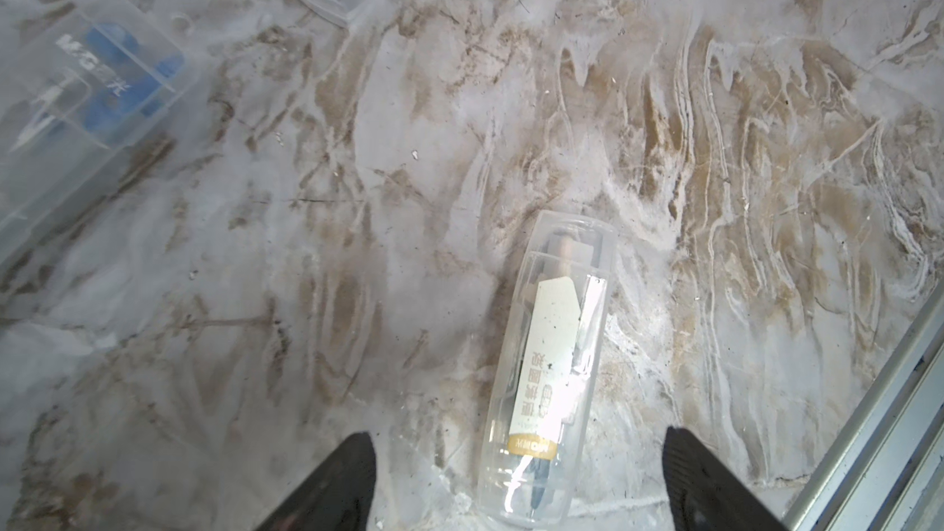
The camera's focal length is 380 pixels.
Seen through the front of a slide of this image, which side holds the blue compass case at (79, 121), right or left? left
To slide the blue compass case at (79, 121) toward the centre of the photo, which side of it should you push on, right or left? left
